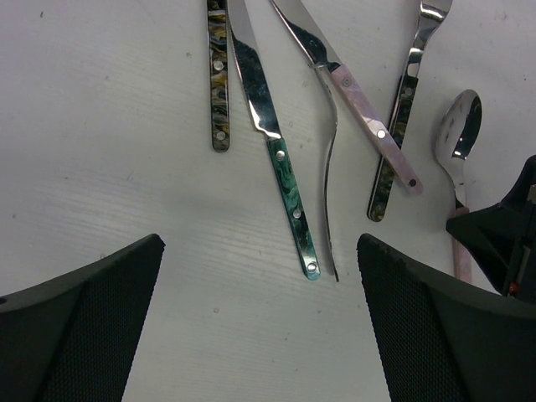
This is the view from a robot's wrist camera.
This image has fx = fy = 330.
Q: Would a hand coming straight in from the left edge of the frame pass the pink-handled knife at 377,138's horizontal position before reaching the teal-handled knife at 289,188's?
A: no
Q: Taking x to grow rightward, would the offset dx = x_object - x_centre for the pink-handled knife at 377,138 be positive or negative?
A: positive
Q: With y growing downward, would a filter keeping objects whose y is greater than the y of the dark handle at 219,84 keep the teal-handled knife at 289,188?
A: yes
